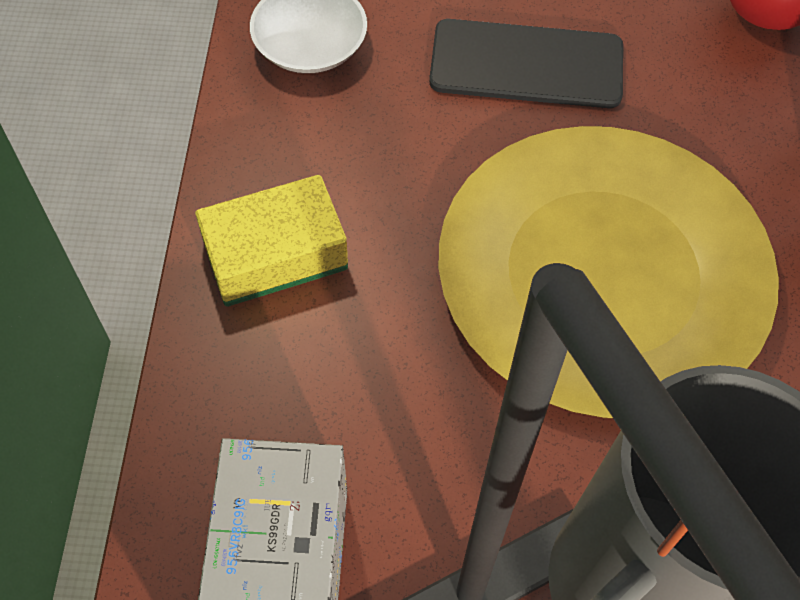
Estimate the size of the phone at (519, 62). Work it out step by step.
Real size: about 14.5 cm
Opposite edges: (432, 54), (622, 72)
Apparent size = sqrt((622 - 432)^2 + (72 - 54)^2) = 191 px
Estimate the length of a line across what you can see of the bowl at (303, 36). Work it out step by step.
Real size: about 8.5 cm
Opposite edges: (251, 36), (364, 36)
Apparent size = 364 - 251 = 113 px
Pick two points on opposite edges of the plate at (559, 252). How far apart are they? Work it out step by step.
Real size: about 22.7 cm
Opposite edges: (439, 252), (773, 254)
Apparent size = sqrt((773 - 439)^2 + (254 - 252)^2) = 334 px
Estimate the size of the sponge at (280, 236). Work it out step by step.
Real size: about 8.8 cm
Opposite edges: (209, 259), (338, 219)
Apparent size = sqrt((338 - 209)^2 + (259 - 219)^2) = 135 px
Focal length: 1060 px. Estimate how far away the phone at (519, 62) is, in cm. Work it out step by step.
Distance = focal length * real size / apparent size = 1060 * 14.5 / 191 = 80.5 cm
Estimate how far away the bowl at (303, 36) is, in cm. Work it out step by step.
Distance = focal length * real size / apparent size = 1060 * 8.5 / 113 = 79.7 cm
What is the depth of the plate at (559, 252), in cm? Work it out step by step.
Distance = focal length * real size / apparent size = 1060 * 22.7 / 334 = 72.0 cm
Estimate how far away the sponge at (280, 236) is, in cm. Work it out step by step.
Distance = focal length * real size / apparent size = 1060 * 8.8 / 135 = 69.1 cm
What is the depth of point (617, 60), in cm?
81.2
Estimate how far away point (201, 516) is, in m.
0.64
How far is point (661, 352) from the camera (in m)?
0.69
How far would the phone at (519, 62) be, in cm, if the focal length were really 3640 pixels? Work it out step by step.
Distance = focal length * real size / apparent size = 3640 * 14.5 / 191 = 276.3 cm
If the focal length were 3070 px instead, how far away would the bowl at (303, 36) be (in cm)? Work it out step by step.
Distance = focal length * real size / apparent size = 3070 * 8.5 / 113 = 230.9 cm
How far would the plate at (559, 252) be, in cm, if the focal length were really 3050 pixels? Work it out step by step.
Distance = focal length * real size / apparent size = 3050 * 22.7 / 334 = 207.3 cm
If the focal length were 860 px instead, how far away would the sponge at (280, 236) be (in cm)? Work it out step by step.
Distance = focal length * real size / apparent size = 860 * 8.8 / 135 = 56.1 cm
